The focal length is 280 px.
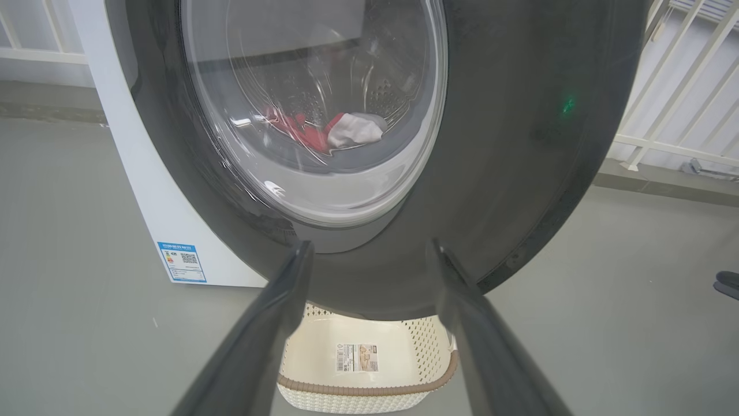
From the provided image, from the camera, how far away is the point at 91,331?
0.519m

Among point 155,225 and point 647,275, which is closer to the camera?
point 155,225

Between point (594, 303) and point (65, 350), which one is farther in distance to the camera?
point (594, 303)

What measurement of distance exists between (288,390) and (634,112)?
1938 millimetres

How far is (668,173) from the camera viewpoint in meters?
1.543

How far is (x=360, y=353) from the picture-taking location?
0.568 metres

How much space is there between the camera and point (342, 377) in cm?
52.6

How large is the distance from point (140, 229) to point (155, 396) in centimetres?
47.1

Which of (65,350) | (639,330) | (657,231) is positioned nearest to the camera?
(65,350)

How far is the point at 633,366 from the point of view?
0.636 meters

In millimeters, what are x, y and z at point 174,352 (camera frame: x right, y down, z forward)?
(-367, 239, 517)

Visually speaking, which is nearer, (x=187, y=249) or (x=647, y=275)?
(x=187, y=249)

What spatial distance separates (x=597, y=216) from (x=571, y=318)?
732 mm

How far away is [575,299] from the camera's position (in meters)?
0.786

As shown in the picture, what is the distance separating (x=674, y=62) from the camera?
1.231m

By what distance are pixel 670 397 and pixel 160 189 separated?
1.117 meters

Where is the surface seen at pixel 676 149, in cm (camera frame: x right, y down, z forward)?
(170.3, -42.8, 147.4)

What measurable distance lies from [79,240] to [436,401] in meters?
0.923

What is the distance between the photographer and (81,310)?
0.548 meters

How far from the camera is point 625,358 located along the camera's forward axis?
0.649 meters

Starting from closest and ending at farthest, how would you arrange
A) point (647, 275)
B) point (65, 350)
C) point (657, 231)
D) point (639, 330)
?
point (65, 350)
point (639, 330)
point (647, 275)
point (657, 231)

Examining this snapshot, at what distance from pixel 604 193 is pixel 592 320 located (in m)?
1.010

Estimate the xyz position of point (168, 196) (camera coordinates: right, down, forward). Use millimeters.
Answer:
(-339, -49, 467)
